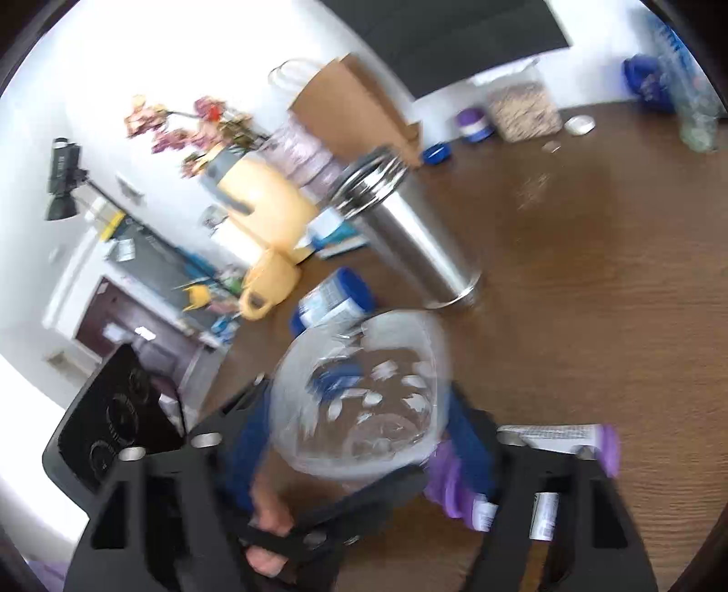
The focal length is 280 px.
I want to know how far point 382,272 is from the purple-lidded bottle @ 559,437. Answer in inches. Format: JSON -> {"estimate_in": 11.1}
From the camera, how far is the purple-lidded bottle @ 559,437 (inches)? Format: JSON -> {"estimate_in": 5.1}
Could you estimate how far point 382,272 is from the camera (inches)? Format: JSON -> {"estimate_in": 14.2}
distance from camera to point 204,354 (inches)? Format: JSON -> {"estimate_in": 137.5}
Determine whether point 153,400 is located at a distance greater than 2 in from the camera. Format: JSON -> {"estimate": true}
